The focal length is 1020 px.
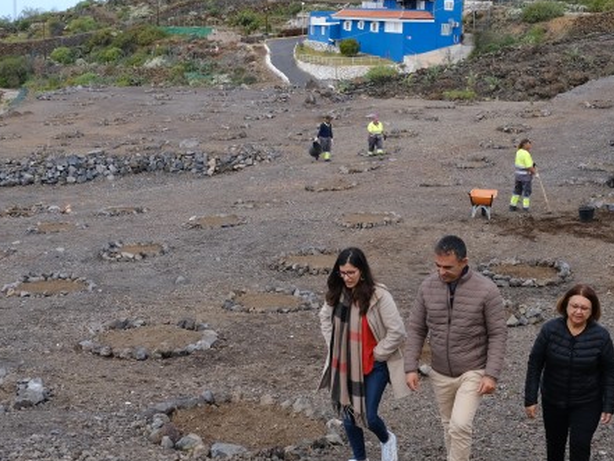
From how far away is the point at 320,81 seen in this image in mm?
58215

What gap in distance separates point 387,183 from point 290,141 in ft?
33.5

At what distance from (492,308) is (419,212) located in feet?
53.0

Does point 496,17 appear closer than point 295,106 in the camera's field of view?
No

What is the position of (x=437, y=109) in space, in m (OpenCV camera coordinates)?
(5.41, -4.99, 41.94)

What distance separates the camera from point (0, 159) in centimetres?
3531

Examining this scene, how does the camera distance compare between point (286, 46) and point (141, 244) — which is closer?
point (141, 244)

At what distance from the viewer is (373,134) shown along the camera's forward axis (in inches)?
1305

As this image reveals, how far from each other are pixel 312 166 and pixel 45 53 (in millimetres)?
49967

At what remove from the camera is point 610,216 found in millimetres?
22066

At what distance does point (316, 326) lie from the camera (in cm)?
1499

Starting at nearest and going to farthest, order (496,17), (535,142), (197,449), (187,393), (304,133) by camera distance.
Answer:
(197,449) < (187,393) < (535,142) < (304,133) < (496,17)

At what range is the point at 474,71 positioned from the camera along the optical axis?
1943 inches

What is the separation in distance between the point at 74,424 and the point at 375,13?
57.5 m

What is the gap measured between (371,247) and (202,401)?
9295 millimetres

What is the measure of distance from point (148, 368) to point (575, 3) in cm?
6413

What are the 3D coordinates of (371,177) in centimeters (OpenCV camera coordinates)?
(184, -151, 2910)

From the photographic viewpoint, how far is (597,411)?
7.59 m

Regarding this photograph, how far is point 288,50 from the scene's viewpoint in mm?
69769

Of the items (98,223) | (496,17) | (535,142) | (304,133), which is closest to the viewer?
(98,223)

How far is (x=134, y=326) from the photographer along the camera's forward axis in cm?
1503

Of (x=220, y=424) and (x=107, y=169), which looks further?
(x=107, y=169)

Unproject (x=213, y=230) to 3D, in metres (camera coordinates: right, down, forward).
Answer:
(-2.08, 0.00, 22.95)
